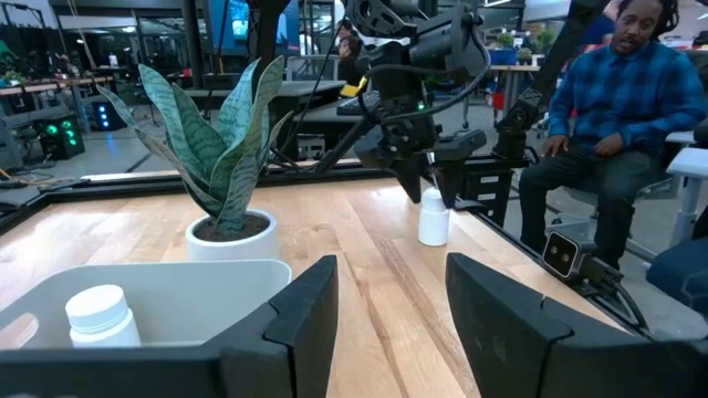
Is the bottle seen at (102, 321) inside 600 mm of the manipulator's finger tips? Yes.
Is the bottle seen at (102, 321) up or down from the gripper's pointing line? Down.
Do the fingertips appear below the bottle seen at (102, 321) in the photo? No.
